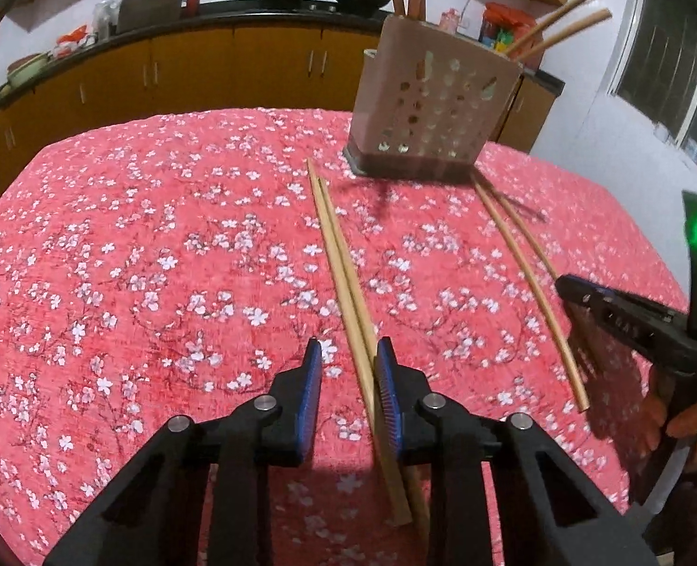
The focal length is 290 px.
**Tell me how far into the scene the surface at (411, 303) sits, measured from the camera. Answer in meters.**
0.166 meters

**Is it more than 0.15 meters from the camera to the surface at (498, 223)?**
yes

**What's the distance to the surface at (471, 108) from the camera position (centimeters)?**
20.1 centimeters

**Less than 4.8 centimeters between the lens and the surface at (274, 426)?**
no

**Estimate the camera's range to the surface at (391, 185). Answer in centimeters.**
24.1 centimeters

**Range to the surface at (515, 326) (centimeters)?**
17.0 centimeters

